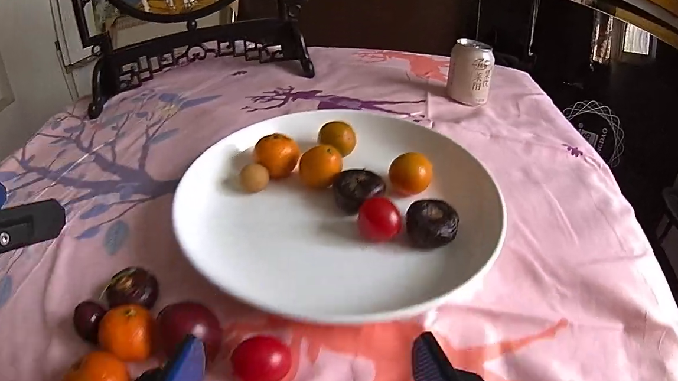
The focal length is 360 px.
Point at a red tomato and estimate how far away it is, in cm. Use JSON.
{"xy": [379, 218], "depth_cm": 24.5}
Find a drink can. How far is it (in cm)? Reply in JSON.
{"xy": [472, 71], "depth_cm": 42.2}
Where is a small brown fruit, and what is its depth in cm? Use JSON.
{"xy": [254, 176], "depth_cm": 29.8}
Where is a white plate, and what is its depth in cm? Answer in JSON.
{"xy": [304, 267], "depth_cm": 24.9}
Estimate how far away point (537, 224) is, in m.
0.271
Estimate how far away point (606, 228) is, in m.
0.256
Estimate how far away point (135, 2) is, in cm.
45.2
